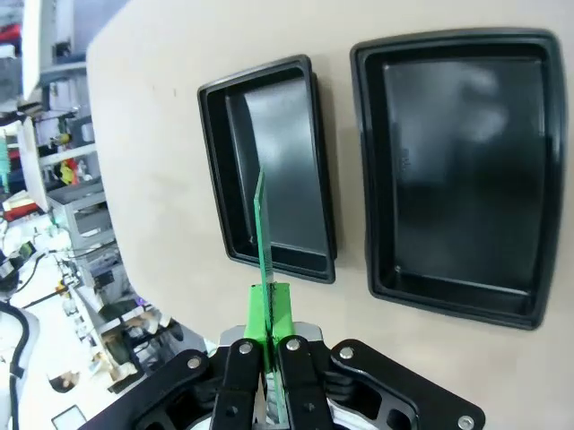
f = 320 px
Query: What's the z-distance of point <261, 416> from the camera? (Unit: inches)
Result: 3.2 inches.
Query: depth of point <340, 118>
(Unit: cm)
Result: 25.2 centimetres.
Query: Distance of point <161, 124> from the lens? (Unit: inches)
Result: 16.5 inches.
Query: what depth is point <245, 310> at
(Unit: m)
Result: 0.425 metres.
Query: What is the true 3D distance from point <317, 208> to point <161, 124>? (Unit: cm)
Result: 27.0 centimetres.
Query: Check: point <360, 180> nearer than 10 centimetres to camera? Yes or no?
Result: No.
